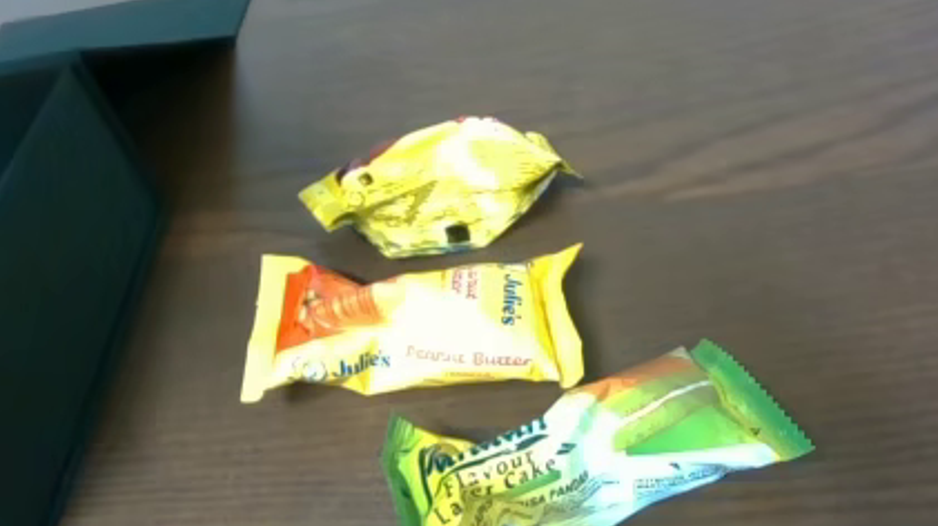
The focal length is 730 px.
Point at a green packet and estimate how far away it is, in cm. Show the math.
Pixel: (647, 433)
Endpoints: (580, 385), (614, 524)
Size in pixels = sqrt((614 - 580)^2 + (524 - 385)^2) = 143 px
Physical size: about 4.3 cm
Depth = focal length * physical size / size in pixels = 730 * 4.3 / 143 = 22.0 cm
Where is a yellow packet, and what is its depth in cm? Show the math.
Pixel: (457, 324)
Endpoints: (254, 328), (568, 317)
Size in pixels = sqrt((568 - 254)^2 + (328 - 317)^2) = 314 px
Physical size: about 11.3 cm
Depth = focal length * physical size / size in pixels = 730 * 11.3 / 314 = 26.3 cm
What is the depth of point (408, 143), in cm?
29.3
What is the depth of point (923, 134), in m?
0.294
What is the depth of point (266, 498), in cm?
24.3
